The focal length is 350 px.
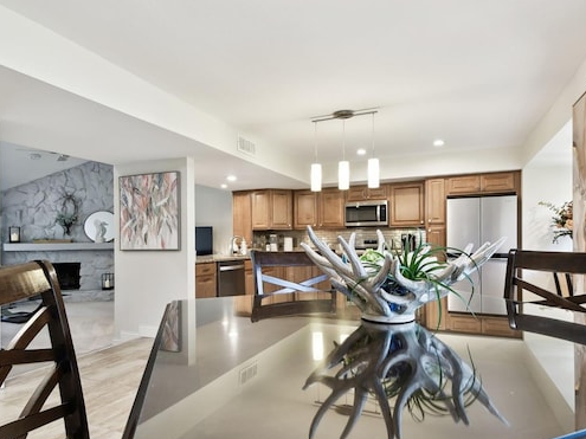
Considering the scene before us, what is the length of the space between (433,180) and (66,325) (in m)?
5.08

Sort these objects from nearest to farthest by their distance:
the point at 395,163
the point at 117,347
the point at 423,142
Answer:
1. the point at 117,347
2. the point at 423,142
3. the point at 395,163

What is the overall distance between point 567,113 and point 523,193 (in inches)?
81.5

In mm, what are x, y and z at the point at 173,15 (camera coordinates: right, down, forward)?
(-652, -1122, 2045)

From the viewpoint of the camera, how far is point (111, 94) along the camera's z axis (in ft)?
8.37

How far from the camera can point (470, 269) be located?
0.98 m

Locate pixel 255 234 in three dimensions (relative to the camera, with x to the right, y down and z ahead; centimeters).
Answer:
(-67, 29, 645)

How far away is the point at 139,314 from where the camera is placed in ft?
13.6

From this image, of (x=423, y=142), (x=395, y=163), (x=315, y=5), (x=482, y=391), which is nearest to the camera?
(x=482, y=391)

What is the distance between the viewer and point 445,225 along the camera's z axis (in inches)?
197

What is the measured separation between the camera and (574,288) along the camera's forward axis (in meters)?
2.30

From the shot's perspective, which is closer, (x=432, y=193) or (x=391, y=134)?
(x=391, y=134)

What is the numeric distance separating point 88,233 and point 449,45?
8203 mm

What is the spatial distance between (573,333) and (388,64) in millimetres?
2091

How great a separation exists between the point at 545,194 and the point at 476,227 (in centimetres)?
93

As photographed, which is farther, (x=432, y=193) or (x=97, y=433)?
(x=432, y=193)

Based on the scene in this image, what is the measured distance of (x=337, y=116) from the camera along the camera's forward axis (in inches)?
137

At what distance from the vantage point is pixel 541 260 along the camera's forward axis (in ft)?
4.77

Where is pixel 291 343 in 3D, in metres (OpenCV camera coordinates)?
(0.00, 0.33, 0.92)

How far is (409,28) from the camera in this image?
6.81 feet

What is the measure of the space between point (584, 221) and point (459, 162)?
9.44 ft

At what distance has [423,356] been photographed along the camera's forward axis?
0.73 m

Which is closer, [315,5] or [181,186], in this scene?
[315,5]
